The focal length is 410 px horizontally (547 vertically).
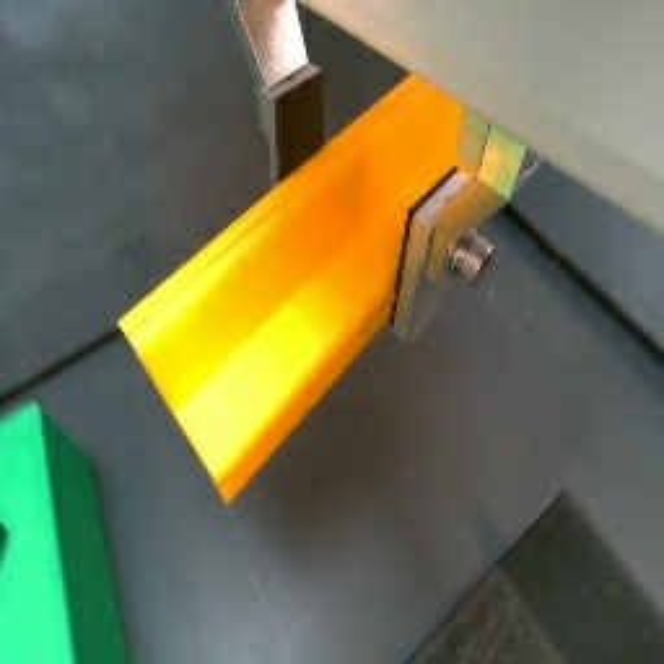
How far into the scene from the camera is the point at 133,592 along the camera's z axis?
0.196 meters

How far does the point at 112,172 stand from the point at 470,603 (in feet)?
0.878

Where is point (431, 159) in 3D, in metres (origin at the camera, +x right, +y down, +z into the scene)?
(0.043, -0.052, 0.161)

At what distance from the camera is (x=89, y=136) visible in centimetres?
24.3

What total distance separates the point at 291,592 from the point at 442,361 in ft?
0.436

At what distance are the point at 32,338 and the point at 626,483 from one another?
1.127 ft

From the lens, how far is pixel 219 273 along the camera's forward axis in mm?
119

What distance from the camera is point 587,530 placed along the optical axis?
168 mm

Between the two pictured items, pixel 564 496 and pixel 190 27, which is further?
pixel 190 27

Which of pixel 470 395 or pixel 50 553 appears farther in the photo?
pixel 470 395

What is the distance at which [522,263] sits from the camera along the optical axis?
0.287m

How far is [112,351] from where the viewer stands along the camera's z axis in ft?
0.858

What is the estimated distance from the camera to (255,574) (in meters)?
0.199

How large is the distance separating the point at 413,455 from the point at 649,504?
0.122 metres

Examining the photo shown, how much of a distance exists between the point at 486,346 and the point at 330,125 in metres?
0.161

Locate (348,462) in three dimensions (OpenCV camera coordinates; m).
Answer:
(0.014, 0.053, 0.224)

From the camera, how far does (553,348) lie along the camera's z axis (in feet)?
0.834

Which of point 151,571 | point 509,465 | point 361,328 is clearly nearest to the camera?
point 361,328

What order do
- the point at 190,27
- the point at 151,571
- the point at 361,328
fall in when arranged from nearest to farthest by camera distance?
the point at 361,328 < the point at 151,571 < the point at 190,27

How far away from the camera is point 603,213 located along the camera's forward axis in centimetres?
26.4

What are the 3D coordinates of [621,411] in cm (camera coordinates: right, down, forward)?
(17.3, 3.3, 23.3)

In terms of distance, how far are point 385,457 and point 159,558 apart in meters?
0.124

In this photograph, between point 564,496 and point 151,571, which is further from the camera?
point 151,571
